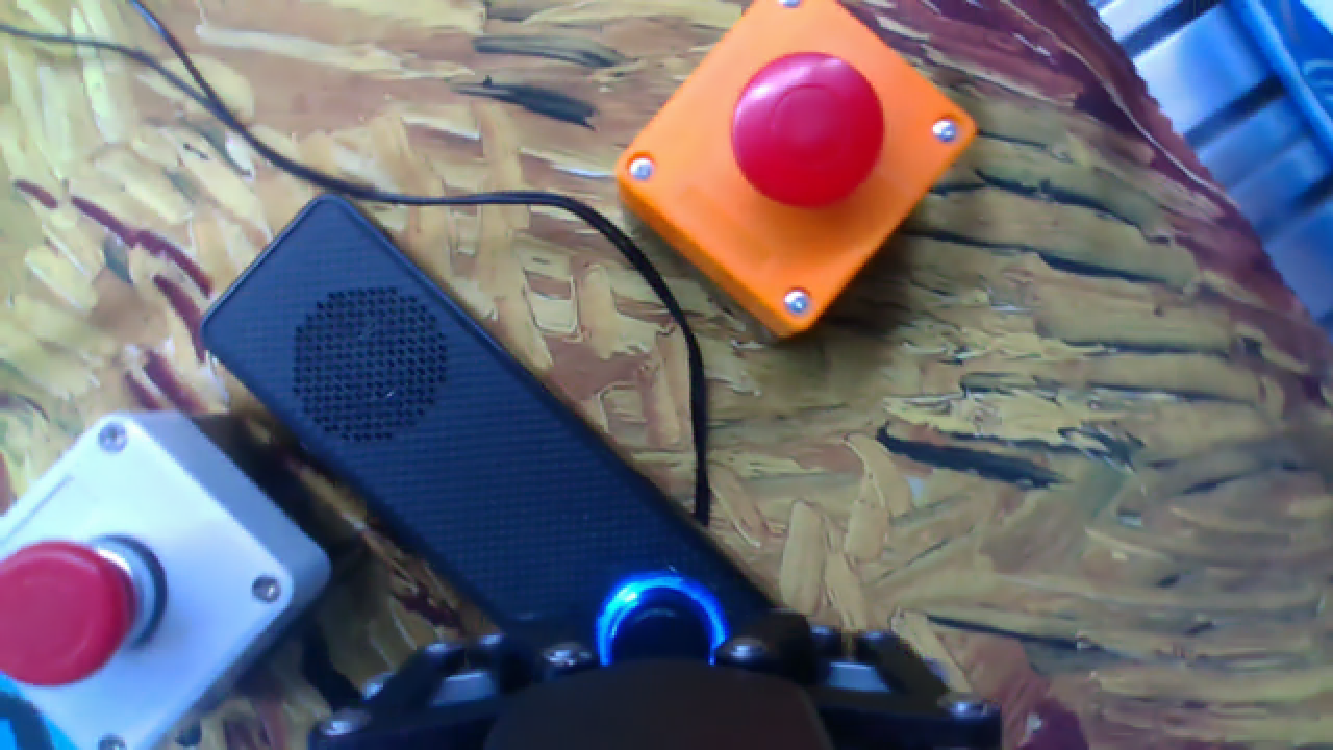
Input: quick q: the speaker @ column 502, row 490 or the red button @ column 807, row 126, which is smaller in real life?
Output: the red button
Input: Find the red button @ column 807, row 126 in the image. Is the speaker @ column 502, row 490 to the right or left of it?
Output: left
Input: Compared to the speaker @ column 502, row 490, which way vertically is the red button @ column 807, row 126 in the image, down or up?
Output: up
